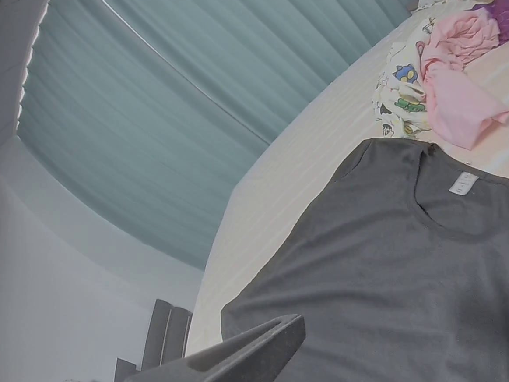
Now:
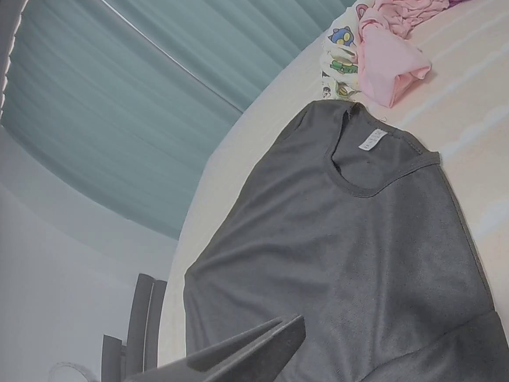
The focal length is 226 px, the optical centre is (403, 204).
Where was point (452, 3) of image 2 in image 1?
[501, 41]
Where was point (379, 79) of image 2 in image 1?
[460, 122]
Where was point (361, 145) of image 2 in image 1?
[452, 189]
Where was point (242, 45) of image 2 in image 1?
[268, 76]
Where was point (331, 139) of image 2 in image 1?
[406, 180]
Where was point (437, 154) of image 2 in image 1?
out of view
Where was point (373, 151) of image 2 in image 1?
[468, 195]
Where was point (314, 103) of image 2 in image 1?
[374, 140]
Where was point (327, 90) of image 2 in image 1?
[388, 127]
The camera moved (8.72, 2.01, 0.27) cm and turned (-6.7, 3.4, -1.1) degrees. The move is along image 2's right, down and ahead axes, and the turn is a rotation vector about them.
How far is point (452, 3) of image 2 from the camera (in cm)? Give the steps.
In image 1: (501, 41)
Lens distortion: too large to triangulate
Estimated depth: about 33.6 cm
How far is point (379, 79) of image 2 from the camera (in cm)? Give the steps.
In image 1: (460, 122)
Lens distortion: too large to triangulate
Estimated depth: about 25.9 cm
